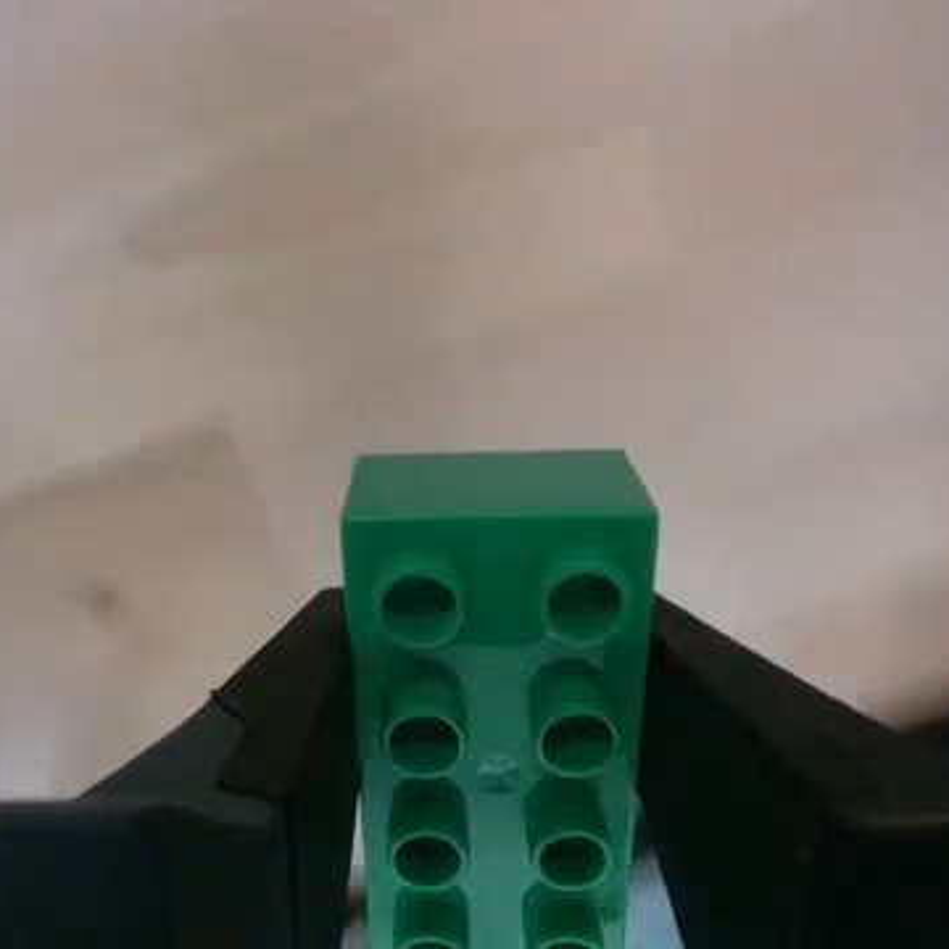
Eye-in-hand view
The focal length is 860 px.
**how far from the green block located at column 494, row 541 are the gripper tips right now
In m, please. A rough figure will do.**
0.03 metres

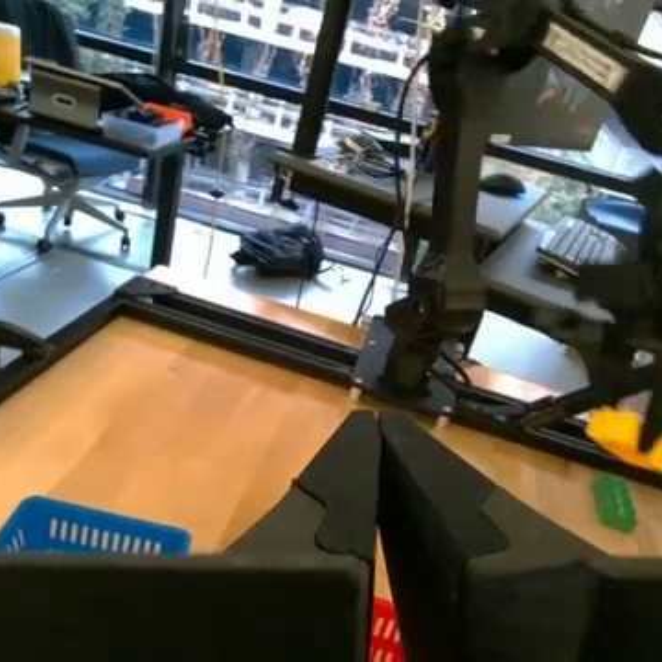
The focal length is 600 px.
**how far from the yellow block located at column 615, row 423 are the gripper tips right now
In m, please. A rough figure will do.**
0.42 metres

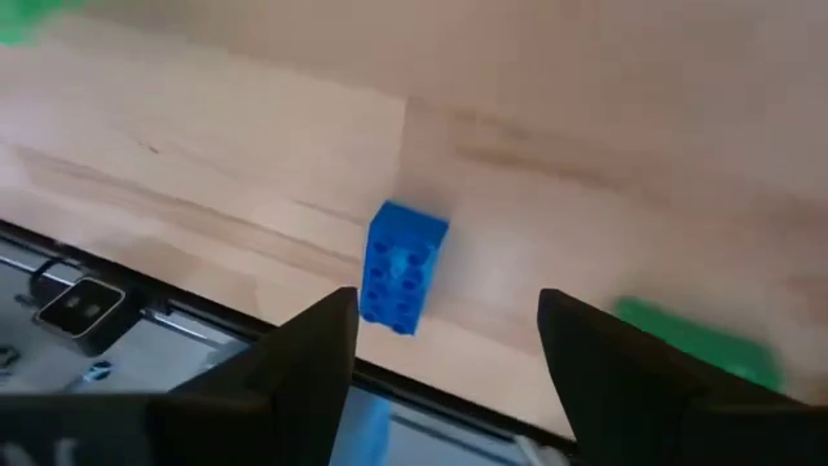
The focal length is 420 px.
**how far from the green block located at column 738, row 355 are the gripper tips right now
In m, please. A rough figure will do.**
0.15 metres

